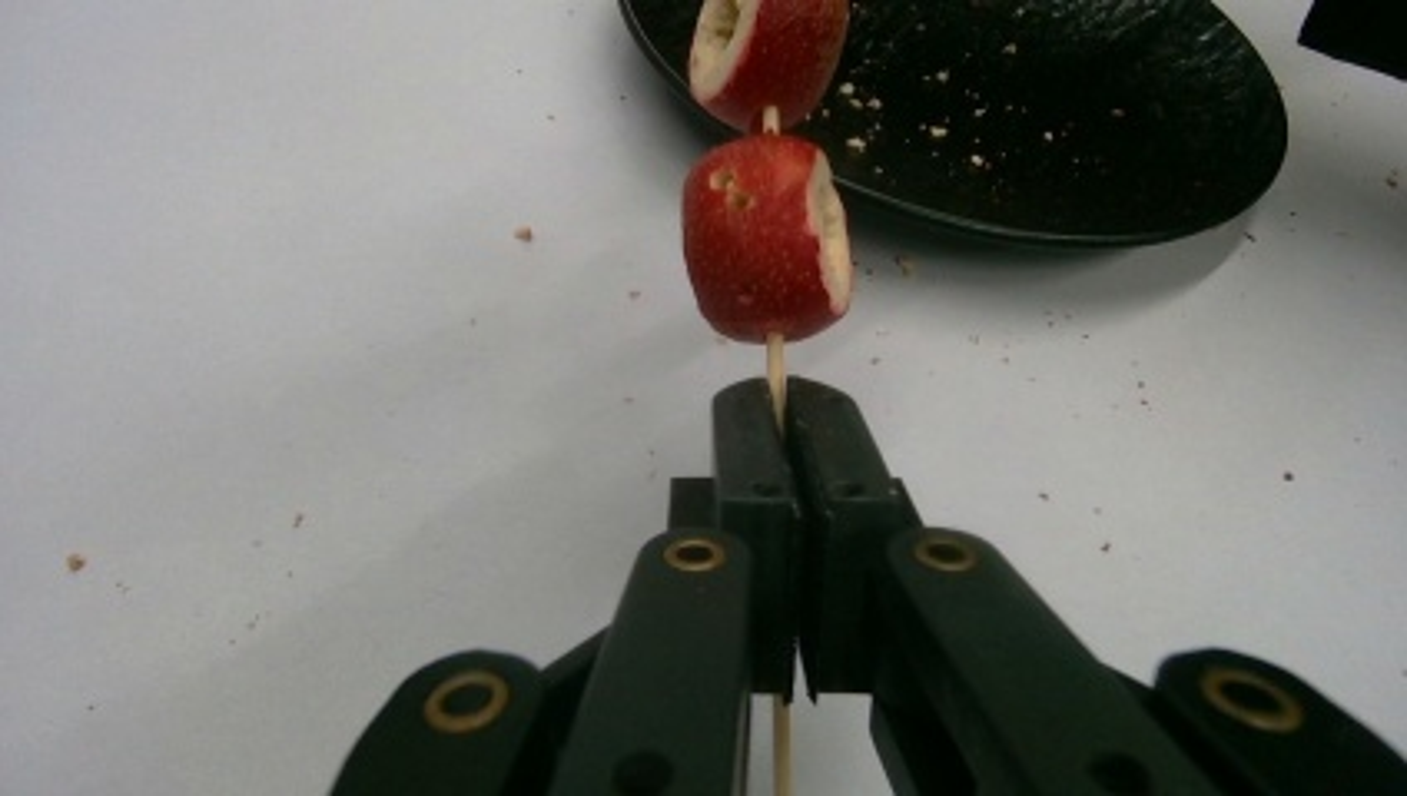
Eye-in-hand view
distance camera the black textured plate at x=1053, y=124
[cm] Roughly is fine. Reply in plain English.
Along the camera's viewing axis, the black textured plate at x=1053, y=124 is 22 centimetres out.
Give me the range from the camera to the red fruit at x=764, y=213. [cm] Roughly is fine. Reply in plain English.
The red fruit at x=764, y=213 sits 9 centimetres from the camera.
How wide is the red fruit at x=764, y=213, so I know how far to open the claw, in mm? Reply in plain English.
The real width of the red fruit at x=764, y=213 is roughly 21 millimetres.
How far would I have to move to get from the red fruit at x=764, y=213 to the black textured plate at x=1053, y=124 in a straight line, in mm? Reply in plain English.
Measured point to point, the red fruit at x=764, y=213 and the black textured plate at x=1053, y=124 are 173 millimetres apart.
